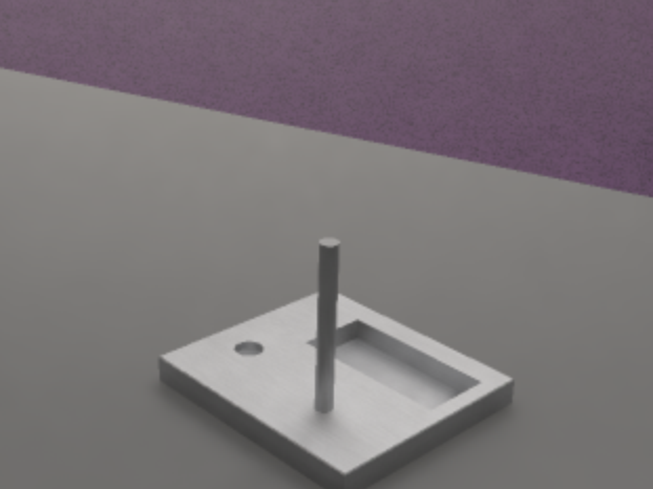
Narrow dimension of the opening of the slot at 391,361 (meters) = 0.029
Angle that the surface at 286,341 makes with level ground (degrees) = 0
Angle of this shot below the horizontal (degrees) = 24
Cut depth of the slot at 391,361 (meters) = 0.009
